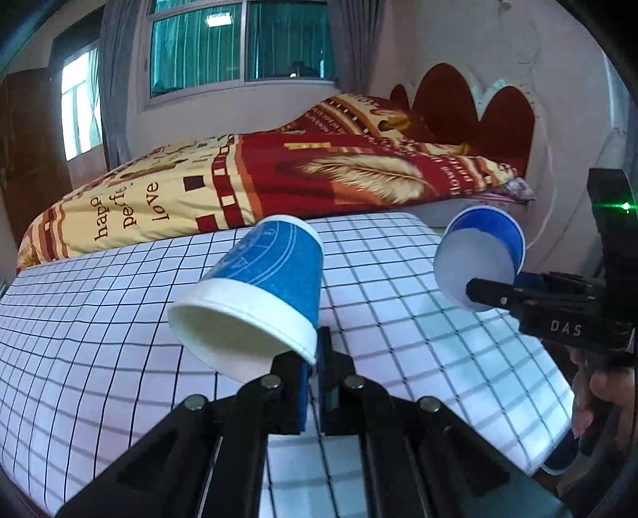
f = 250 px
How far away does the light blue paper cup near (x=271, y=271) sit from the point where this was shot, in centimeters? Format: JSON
{"result_cm": 9.6}
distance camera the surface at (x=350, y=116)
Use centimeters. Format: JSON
{"result_cm": 119.8}
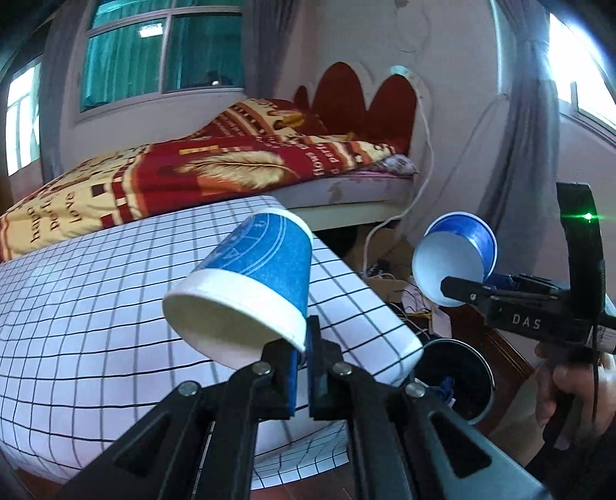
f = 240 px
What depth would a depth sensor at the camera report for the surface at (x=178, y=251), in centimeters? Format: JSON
{"result_cm": 37.8}
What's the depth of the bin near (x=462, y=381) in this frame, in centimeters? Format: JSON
{"result_cm": 46.4}
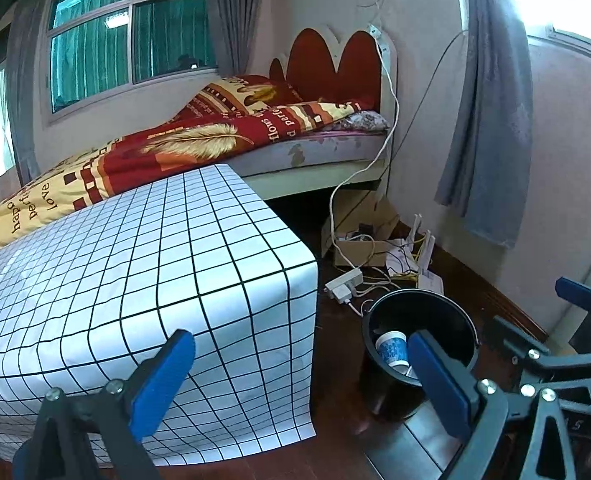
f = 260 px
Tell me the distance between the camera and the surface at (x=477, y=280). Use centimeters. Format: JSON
{"result_cm": 76.9}
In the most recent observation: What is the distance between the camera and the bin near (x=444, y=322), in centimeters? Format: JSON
{"result_cm": 48.1}
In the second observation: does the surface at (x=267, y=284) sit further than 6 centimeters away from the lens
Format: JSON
{"result": true}
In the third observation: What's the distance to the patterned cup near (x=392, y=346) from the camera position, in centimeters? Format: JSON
{"result_cm": 47.4}
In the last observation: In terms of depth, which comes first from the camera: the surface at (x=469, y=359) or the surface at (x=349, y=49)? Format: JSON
{"result": "surface at (x=469, y=359)"}
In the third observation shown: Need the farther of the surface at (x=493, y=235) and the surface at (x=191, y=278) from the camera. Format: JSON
{"result": "surface at (x=493, y=235)"}
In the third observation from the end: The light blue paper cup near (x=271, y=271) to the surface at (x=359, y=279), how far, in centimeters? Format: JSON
{"result_cm": 25.5}
